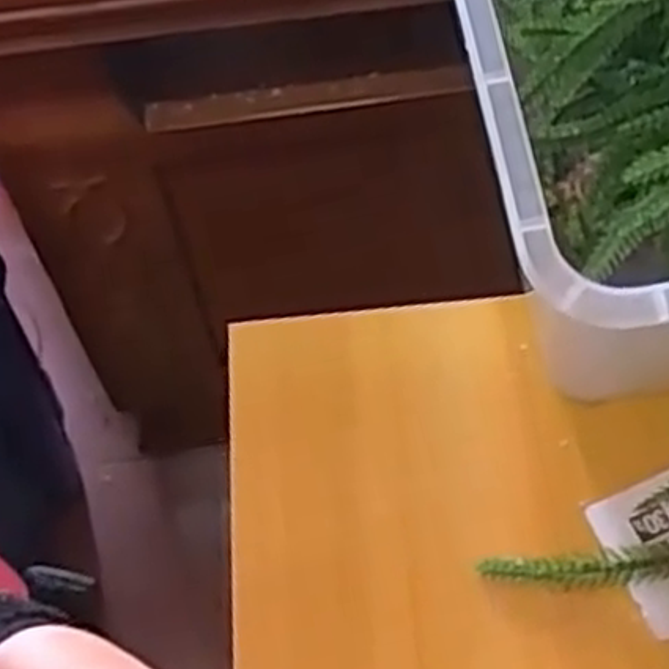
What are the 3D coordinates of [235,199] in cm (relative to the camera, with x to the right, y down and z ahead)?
(-6.0, -8.3, 68.5)

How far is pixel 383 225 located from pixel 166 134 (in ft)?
0.511

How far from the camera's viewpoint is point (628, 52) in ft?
1.240

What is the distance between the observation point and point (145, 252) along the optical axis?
2.346 feet

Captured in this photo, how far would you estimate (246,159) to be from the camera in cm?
66.1

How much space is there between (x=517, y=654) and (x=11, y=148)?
1.373ft

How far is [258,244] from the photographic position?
716mm

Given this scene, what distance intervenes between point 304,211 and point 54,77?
17.0cm

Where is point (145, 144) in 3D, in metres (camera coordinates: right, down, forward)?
(-0.107, -0.110, 0.641)

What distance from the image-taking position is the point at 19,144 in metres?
0.628

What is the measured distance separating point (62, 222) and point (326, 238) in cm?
16.3

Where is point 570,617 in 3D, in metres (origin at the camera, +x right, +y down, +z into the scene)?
(0.076, 0.090, 0.359)

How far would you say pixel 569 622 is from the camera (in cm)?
35.8

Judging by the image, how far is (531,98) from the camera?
14.71 inches

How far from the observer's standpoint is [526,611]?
36.1 centimetres

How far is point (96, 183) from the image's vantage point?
661 mm
